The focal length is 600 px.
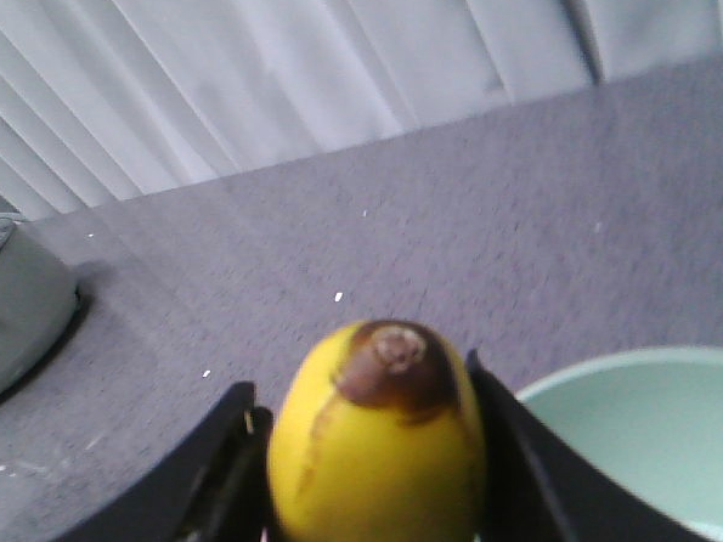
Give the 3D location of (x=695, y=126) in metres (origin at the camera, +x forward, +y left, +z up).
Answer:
(0.483, -0.266, 0.115)

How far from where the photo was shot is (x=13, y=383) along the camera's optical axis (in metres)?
0.76

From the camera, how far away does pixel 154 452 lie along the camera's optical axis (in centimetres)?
53.2

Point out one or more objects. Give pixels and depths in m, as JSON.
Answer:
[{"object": "grey metallic vessel", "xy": [4, 298], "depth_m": 0.727}]

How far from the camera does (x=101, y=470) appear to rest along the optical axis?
0.55 m

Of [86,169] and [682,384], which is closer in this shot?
[682,384]

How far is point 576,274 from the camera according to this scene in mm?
438

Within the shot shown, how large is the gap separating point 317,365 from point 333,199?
2.004 feet

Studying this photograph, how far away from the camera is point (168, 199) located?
3.213ft

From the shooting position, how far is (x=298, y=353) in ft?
1.75

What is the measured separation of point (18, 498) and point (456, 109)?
23.62 inches

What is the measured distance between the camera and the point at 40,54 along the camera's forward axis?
0.85m

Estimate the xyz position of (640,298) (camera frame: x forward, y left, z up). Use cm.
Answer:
(39.6, -18.2, -1.8)

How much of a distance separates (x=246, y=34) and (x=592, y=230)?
46.0 centimetres

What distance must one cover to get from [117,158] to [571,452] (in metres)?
1.03

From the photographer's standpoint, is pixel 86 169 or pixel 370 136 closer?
pixel 370 136

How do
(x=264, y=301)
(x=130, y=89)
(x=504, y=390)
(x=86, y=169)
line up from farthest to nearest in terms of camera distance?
(x=86, y=169) → (x=130, y=89) → (x=264, y=301) → (x=504, y=390)

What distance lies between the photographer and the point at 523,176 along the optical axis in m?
0.55
